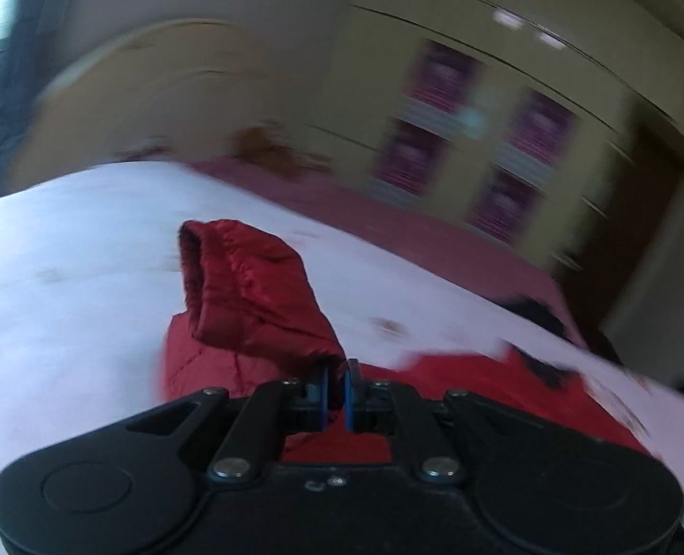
1. Distance of the point at (583, 79) from camera < 400 cm?
Yes.
2. How distant is the point at (520, 312) from the point at (237, 186)? Reply in plain English.
From the point at (237, 186) to the point at (520, 312) it is 112.9 cm.
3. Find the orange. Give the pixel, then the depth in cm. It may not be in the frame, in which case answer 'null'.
null
4. Can you see the jacket?
Yes.
